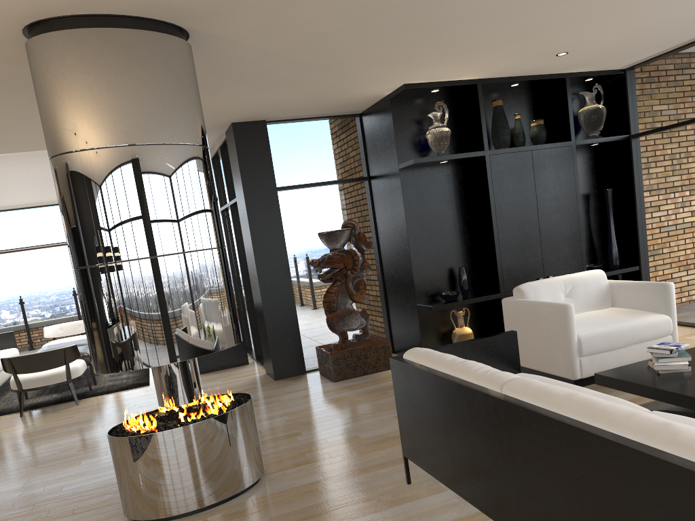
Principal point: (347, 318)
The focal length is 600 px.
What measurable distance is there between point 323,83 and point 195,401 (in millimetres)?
3030

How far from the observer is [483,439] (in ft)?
8.19

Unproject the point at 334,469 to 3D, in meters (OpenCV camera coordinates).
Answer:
(-0.08, 0.96, 3.80)

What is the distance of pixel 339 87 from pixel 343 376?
9.00ft

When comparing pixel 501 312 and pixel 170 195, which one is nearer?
pixel 170 195

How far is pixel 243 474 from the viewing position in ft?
11.8

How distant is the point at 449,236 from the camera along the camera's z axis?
20.4 feet

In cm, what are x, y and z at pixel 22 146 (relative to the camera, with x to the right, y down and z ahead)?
(-316, -166, 581)

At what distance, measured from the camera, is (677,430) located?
1.65 metres

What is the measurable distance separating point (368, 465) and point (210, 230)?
1.74 metres

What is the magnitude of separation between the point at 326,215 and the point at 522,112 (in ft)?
7.74

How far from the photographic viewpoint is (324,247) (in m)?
6.68

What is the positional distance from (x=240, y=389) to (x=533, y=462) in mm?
4533

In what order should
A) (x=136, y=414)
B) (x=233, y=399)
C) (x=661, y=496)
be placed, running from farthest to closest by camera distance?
1. (x=233, y=399)
2. (x=136, y=414)
3. (x=661, y=496)

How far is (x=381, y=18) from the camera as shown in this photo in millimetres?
3724

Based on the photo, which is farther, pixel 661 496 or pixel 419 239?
pixel 419 239

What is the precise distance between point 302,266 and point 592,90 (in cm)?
377

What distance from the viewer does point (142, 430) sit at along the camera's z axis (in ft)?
11.2

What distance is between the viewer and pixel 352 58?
4476 mm

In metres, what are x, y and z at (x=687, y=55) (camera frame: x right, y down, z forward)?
(3.23, -2.50, 5.69)

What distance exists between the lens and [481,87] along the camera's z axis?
19.0 ft

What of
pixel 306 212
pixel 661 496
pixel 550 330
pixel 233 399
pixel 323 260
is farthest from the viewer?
pixel 306 212

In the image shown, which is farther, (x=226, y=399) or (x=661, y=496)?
(x=226, y=399)
